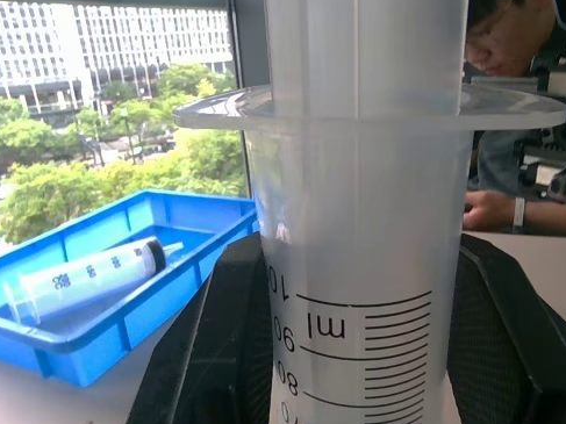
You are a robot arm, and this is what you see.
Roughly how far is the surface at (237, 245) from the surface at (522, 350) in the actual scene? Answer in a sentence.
From the surface at (237, 245) to the surface at (522, 350) it is 5.2 cm.
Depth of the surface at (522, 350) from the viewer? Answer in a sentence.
In this image, the depth of the surface at (522, 350) is roughly 5.8 cm.
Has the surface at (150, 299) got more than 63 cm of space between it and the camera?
no
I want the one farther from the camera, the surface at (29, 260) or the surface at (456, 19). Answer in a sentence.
As for the surface at (29, 260) and the surface at (456, 19), the farther away is the surface at (29, 260).
